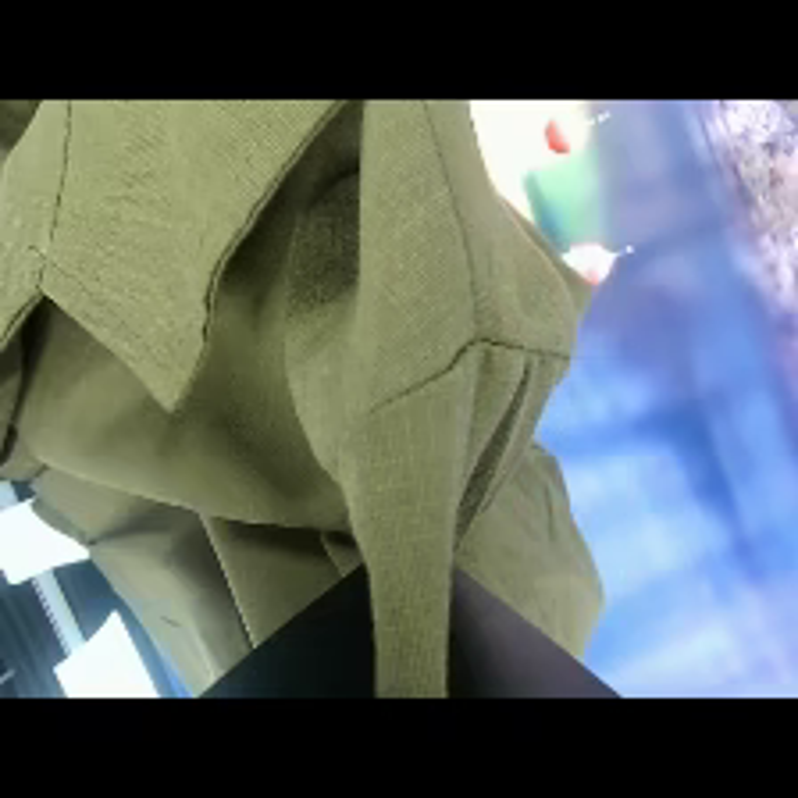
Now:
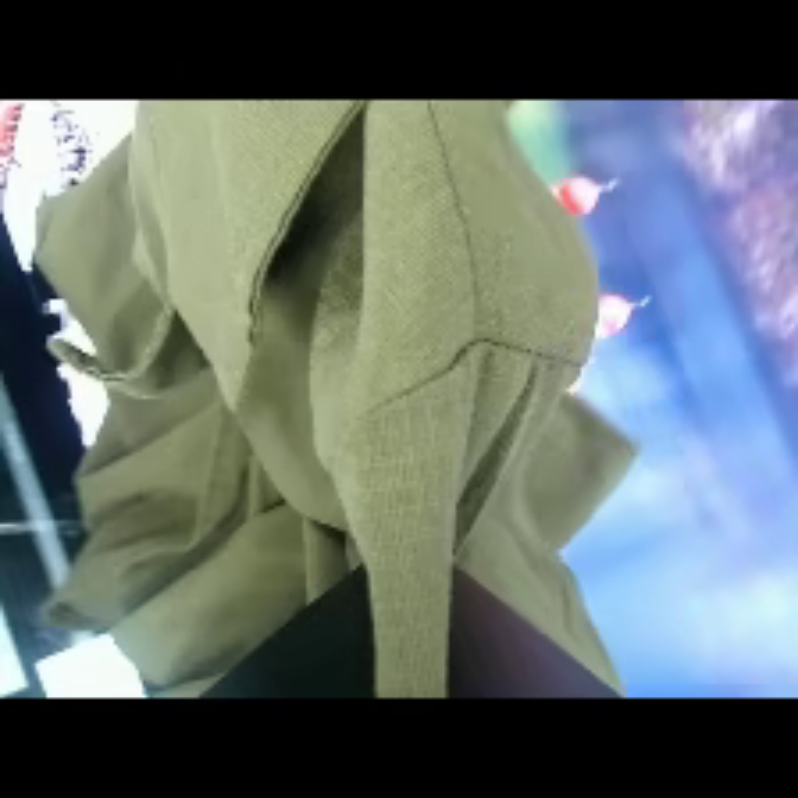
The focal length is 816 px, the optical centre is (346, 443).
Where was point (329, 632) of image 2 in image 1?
on the gripper
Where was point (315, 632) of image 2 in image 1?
on the gripper
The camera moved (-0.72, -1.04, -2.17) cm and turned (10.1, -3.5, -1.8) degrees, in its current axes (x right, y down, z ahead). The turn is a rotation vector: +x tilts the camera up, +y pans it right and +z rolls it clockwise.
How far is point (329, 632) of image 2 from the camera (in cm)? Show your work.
Same point in image 1: it moves with the camera, so can't triangulate
Depth by eye: about 11.9 cm
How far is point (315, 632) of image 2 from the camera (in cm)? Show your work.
Same point in image 1: it moves with the camera, so can't triangulate
Depth by eye: about 11.9 cm
